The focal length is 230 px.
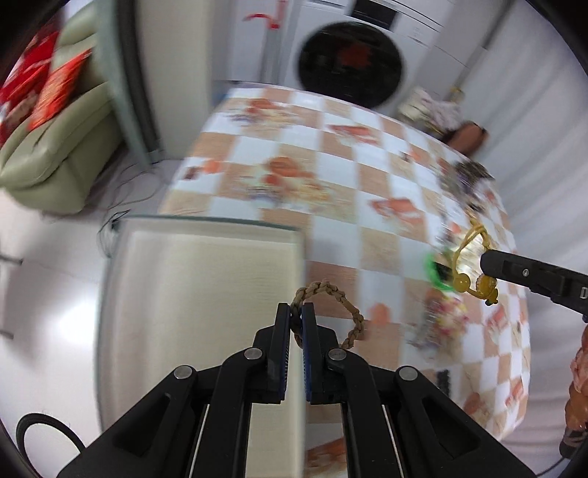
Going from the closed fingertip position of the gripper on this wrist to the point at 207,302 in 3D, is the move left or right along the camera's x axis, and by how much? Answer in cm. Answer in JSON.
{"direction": "left", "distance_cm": 10.2}

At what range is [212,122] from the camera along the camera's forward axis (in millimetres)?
376

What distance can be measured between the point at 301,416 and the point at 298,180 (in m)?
0.333

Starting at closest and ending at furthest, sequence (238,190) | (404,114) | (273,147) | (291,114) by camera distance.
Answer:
(238,190) → (273,147) → (291,114) → (404,114)

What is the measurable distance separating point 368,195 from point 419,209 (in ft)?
0.395

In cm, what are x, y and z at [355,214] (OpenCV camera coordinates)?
(9.3, -5.9, 35.0)

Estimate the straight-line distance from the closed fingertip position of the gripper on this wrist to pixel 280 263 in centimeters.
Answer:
15.8

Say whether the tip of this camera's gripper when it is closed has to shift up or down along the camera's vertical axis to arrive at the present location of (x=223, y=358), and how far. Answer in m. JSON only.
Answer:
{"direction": "down", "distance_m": 0.082}

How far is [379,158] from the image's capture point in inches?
16.84

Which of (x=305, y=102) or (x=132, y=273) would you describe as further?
(x=305, y=102)

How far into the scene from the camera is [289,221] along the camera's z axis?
317mm

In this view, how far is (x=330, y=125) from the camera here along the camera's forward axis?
1.432ft

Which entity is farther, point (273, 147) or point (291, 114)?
point (291, 114)

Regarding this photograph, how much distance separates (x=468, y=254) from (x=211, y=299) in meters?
0.469

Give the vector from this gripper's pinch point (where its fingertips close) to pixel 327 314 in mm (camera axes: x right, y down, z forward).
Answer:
(37, 41, 134)

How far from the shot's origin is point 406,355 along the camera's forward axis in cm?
26.8

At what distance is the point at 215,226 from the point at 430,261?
1.135 ft

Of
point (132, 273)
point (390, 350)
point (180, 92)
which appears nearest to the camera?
point (132, 273)

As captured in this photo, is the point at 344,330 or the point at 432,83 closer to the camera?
the point at 344,330

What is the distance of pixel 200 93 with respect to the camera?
63.5 cm

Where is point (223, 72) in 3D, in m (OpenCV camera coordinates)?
(-0.330, -0.812, 0.752)

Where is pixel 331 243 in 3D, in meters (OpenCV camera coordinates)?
(0.049, -0.011, 0.318)

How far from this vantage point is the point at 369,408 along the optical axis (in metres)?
0.052

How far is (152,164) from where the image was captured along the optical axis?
0.875 meters

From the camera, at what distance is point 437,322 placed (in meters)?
0.300

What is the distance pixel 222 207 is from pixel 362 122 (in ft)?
1.303

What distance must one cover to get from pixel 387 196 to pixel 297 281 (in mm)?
241
